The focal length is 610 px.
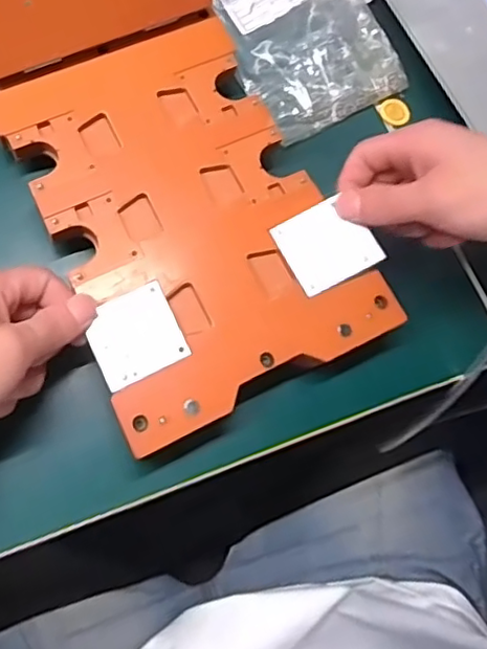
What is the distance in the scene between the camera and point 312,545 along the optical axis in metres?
0.566

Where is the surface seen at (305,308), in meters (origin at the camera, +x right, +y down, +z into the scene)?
(0.033, -0.012, 0.356)

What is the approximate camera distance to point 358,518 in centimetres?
57.5

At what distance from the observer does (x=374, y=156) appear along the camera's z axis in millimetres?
347

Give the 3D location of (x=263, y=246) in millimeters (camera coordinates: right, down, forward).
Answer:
(11, -46, 357)

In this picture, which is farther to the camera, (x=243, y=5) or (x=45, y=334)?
(x=243, y=5)

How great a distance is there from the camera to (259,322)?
34.9cm

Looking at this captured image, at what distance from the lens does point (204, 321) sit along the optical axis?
344mm

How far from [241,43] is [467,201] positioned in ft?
0.648

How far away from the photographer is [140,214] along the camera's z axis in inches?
13.62

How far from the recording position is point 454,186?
1.043ft

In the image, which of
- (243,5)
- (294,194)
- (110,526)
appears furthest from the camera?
(110,526)

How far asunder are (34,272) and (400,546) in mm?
380

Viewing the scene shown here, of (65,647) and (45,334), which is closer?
(45,334)

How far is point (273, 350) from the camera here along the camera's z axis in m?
0.348

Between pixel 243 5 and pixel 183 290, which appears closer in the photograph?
pixel 183 290

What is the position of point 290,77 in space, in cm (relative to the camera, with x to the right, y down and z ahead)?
(3.4, -17.2, 41.1)

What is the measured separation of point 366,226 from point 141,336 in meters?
0.139

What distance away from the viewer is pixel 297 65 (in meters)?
0.412

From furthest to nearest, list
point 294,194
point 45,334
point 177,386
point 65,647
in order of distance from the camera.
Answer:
point 65,647 > point 294,194 > point 177,386 > point 45,334

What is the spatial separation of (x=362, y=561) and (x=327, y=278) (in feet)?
0.909

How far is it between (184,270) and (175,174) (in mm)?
59

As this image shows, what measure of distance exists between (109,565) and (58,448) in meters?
0.281
